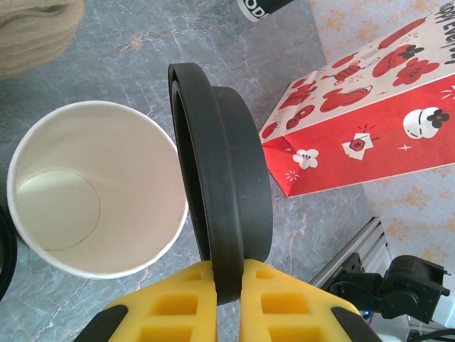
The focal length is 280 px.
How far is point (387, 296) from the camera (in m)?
0.411
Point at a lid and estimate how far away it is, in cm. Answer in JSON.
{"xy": [225, 174], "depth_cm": 7.0}
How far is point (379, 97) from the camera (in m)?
0.300
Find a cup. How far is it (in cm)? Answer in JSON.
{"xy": [97, 199], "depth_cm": 23.0}
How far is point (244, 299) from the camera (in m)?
0.067
